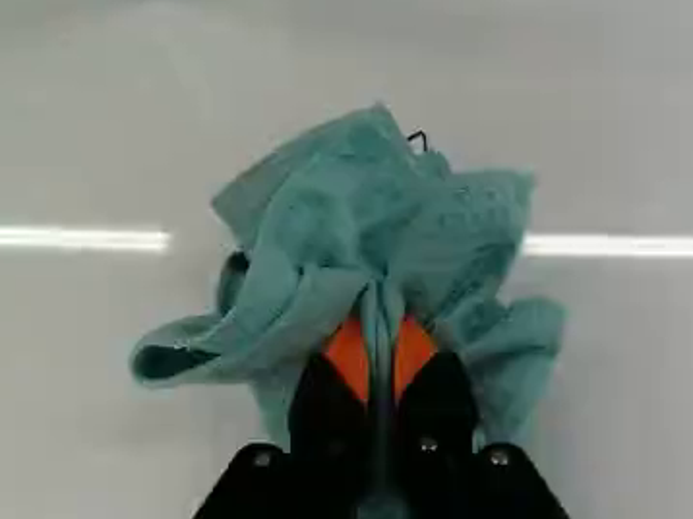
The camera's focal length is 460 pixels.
Input: Depth of the point at (570, 59) from the viewer, in m?
Output: 0.27
Input: Depth of the point at (608, 332) from the viewer, in m?
Output: 0.21
Input: Depth of the point at (403, 417) from the viewer, in m?
Output: 0.12
